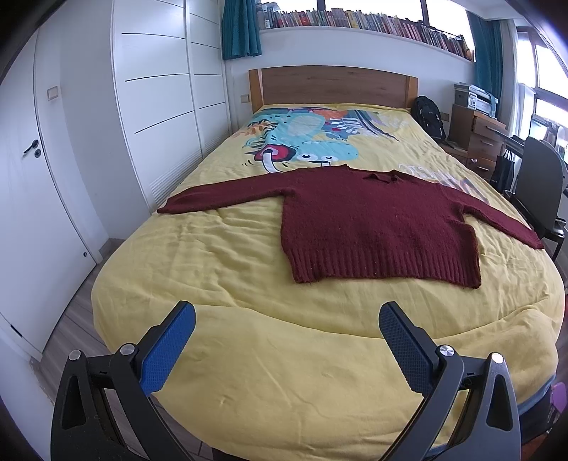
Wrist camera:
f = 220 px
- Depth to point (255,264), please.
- 41.3 cm.
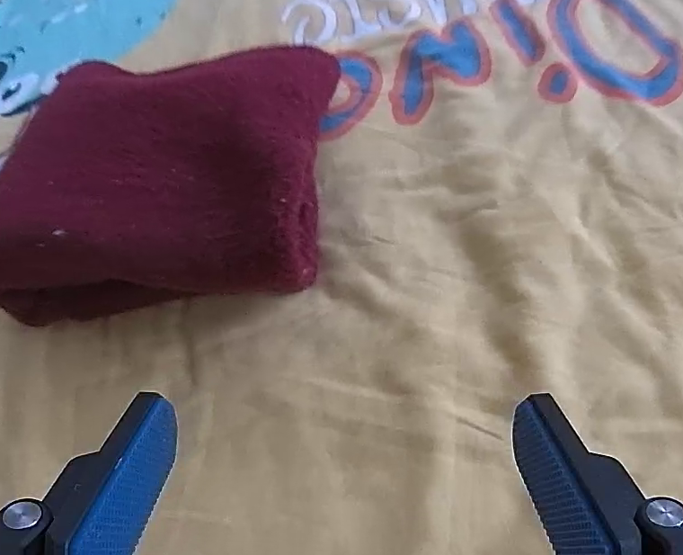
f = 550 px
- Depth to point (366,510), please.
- 24.6 cm.
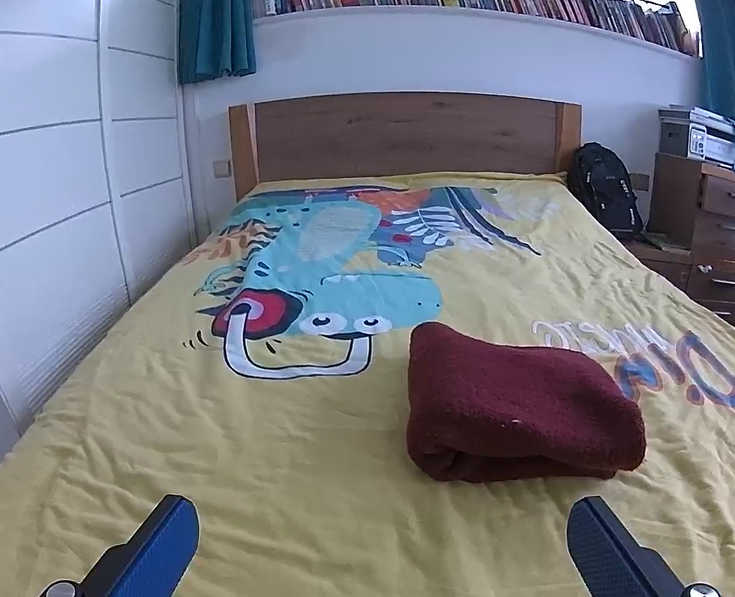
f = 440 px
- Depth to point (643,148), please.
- 179.4 cm.
